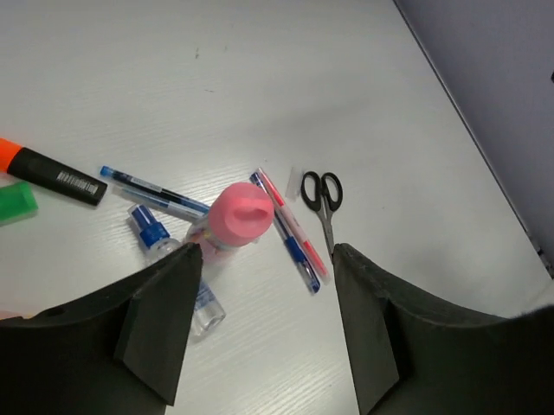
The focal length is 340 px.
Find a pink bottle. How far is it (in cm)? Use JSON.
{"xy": [239, 216], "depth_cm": 22.8}
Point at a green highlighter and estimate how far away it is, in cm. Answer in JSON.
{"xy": [18, 203], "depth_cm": 27.1}
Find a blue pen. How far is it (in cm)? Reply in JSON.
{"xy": [303, 264], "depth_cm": 37.5}
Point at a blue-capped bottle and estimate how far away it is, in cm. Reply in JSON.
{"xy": [209, 315], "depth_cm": 29.6}
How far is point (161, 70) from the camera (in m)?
0.385
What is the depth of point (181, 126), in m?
0.373
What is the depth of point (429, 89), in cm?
61.3
